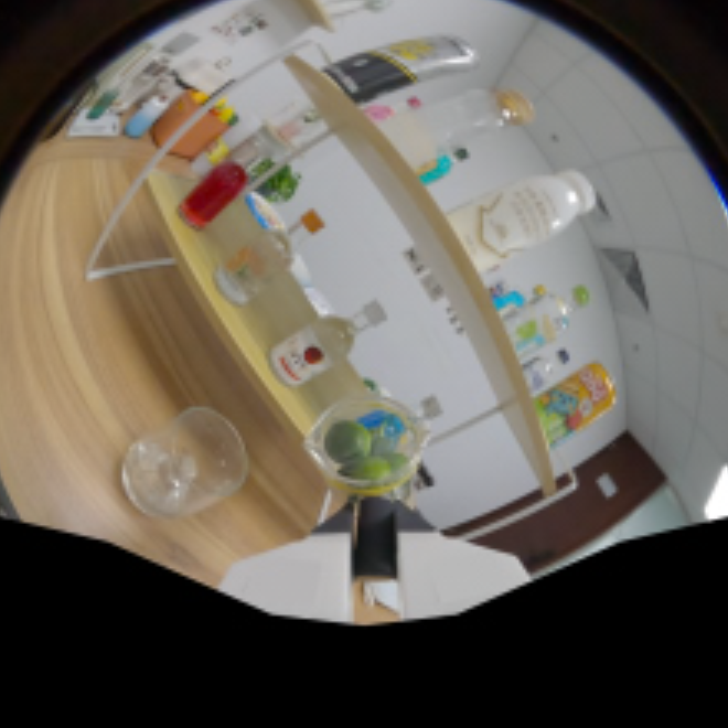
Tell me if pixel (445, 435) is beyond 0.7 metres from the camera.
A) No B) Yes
A) No
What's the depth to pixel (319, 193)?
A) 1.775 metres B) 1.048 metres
A) 1.775 metres
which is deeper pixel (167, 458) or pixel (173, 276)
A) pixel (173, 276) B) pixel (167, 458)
A) pixel (173, 276)
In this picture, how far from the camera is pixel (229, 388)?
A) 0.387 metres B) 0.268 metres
A) 0.387 metres
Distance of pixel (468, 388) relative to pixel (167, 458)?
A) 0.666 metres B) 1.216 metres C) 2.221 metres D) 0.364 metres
C) 2.221 metres
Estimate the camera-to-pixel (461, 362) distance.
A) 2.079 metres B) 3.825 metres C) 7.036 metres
A) 2.079 metres
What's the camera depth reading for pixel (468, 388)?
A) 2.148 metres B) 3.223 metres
A) 2.148 metres
